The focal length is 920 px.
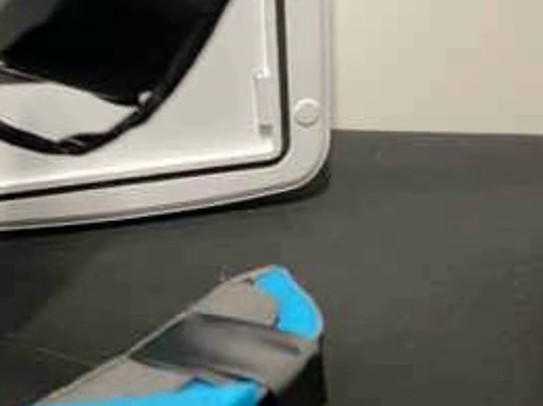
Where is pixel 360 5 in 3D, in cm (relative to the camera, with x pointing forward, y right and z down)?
(70.0, 6.4, -14.5)

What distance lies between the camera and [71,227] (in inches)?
23.46

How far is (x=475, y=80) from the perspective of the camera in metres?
0.71

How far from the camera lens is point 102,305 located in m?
0.50

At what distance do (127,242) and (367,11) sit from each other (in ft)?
0.86

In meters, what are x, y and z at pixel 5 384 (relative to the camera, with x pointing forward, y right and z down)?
(0.431, -0.127, 0.087)

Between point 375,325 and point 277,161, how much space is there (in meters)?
0.17

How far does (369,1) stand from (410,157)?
11.9 centimetres

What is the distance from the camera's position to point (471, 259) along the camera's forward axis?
0.54 meters

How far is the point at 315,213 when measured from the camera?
60.0 cm

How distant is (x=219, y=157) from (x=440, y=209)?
140 mm

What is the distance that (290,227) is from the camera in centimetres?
58.2

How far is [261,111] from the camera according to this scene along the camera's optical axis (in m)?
0.60

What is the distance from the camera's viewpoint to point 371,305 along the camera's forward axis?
49.0 centimetres

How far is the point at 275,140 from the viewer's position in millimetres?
603

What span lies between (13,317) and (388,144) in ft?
1.09

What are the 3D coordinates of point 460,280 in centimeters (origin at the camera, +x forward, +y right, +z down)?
(51.2, 9.8, 4.1)
